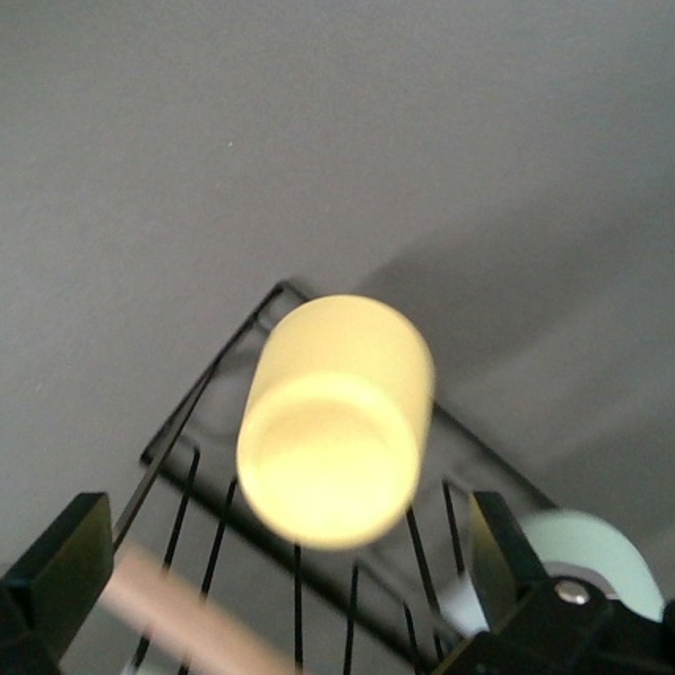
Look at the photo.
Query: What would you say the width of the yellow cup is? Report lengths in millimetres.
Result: 59
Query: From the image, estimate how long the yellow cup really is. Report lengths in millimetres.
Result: 96
